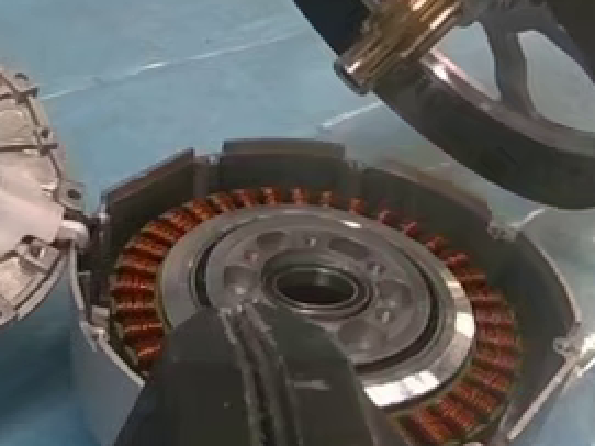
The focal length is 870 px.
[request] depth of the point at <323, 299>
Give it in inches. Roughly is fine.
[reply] ~7 inches
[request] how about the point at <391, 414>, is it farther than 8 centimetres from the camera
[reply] yes
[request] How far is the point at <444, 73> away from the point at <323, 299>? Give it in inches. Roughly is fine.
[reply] ~3 inches
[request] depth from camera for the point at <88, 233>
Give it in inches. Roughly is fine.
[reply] ~7 inches
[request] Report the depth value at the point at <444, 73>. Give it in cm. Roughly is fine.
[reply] ~23 centimetres
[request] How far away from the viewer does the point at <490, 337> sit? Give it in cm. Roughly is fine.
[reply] ~17 centimetres
